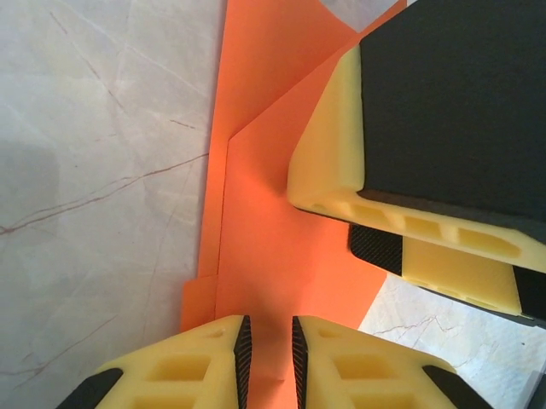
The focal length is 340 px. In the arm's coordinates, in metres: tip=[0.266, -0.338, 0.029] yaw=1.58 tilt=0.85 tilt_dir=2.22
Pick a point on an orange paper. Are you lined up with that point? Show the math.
Orange paper: pixel (275, 262)
Going straight down, the gripper lands at: (246, 322)
Error right in the image: about 0.012 m
Error up in the image: about 0.018 m
Image right, in the arm's axes = (cos(yaw), sin(yaw)) = (cos(1.58), sin(1.58)) = (-0.009, 1.000)
Image up, in the arm's axes = (-sin(yaw), cos(yaw)) = (-1.000, -0.009)
Move = error right * image right + error up * image up = 0.012 * (-0.009, 1.000) + 0.018 * (-1.000, -0.009) = (-0.018, 0.012) m
Target = tip + move = (0.266, -0.338) + (-0.018, 0.012) = (0.248, -0.326) m
Distance to move = sqrt((-0.018)^2 + 0.012^2) = 0.022 m
Lined up (within 0.02 m)? 0.022 >= 0.02, so no
